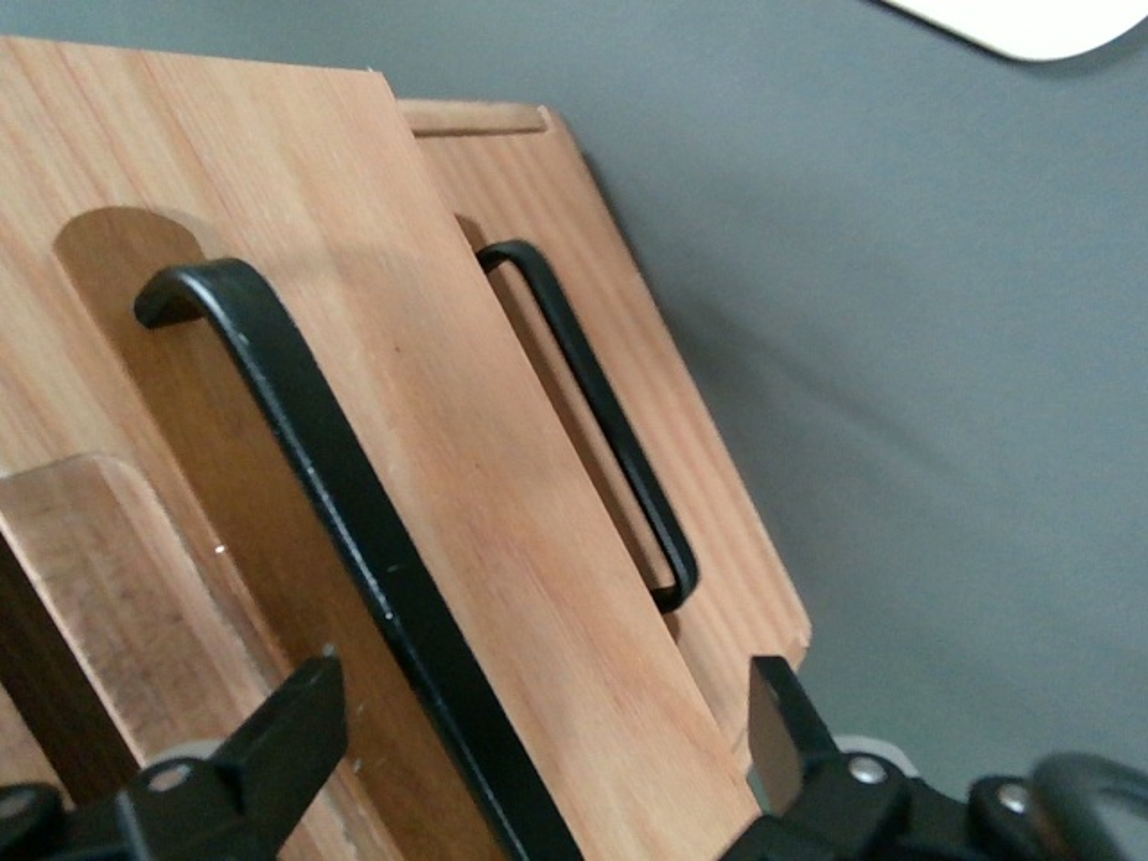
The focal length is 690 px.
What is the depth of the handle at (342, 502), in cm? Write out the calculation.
Physical span ≈ 13.8 cm
Endpoints: (180, 268), (567, 827)
Span in the image = √((567 - 180)² + (827 - 268)²) = 680 px
Depth = focal length · physical span / span in the image = 690 · 13.8 / 680 = 14.0 cm
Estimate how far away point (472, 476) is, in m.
0.198
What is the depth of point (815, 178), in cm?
31.7
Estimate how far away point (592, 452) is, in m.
0.281
